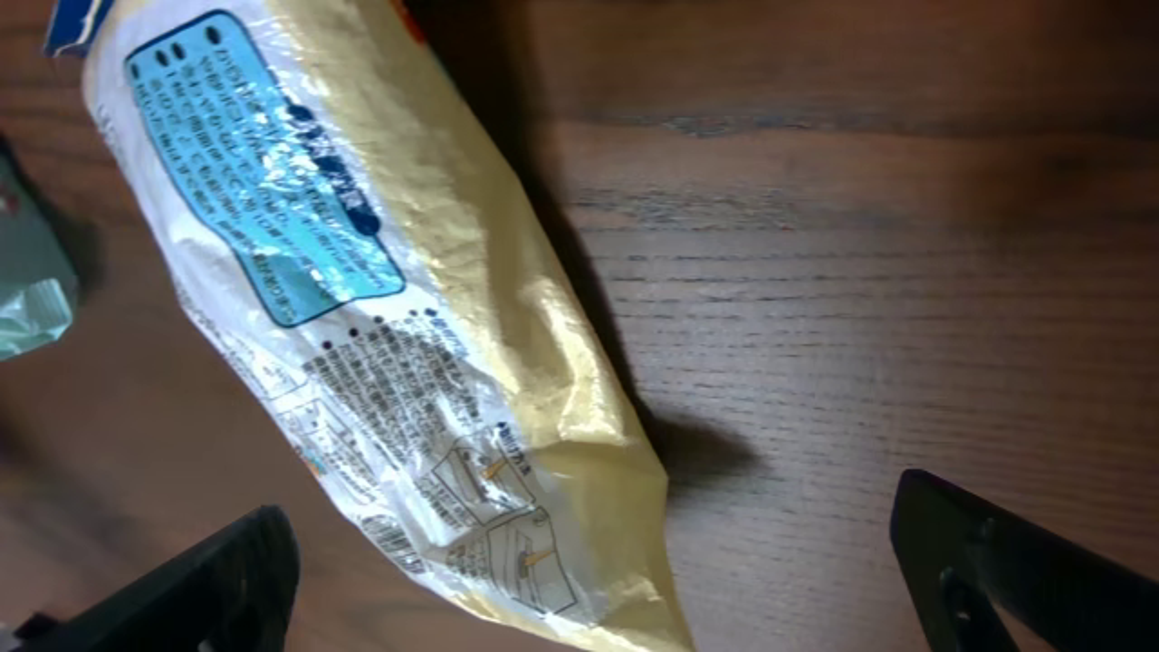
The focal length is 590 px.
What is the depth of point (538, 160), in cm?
14.2
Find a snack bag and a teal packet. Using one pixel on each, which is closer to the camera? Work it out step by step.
Snack bag: at (372, 283), depth ~ 12.6 cm
Teal packet: at (38, 279), depth ~ 21.8 cm
Compare the depths: 12.6 < 21.8
Closer to the camera: snack bag
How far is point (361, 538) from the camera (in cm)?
26.1
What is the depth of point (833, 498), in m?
0.161
